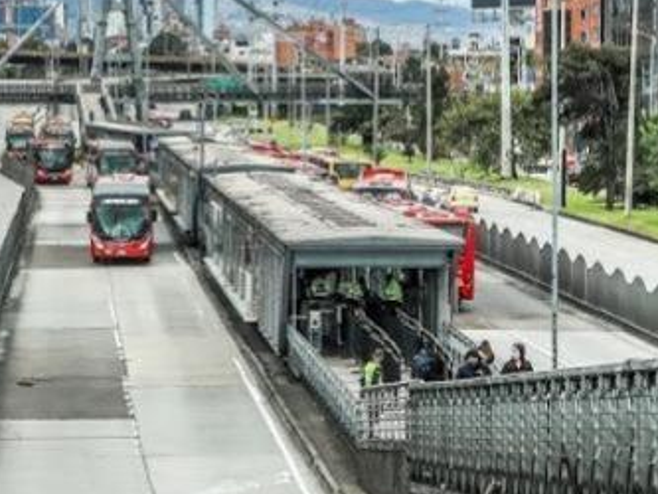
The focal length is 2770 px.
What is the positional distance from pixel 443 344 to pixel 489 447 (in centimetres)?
1969

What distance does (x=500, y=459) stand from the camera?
34.7 meters

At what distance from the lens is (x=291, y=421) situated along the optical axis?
50440mm

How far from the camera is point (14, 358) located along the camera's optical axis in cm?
6131

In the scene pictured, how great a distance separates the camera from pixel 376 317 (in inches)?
2334

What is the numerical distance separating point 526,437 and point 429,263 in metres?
24.8

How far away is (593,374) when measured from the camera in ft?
96.0

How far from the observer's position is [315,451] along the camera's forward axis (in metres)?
46.6

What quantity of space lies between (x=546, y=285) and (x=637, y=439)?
53.1m

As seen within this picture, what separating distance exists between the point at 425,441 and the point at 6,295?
3859 centimetres

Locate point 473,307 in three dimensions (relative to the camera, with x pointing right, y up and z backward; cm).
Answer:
(387, -162, -7471)

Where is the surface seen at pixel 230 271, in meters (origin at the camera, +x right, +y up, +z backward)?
(-2.66, -0.66, -74.59)

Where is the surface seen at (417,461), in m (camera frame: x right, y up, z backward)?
(1.24, -3.00, -38.85)

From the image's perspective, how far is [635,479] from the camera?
88.8 ft

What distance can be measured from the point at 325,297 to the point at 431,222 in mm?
16379

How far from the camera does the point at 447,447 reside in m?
37.7

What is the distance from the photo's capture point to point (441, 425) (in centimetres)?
3876
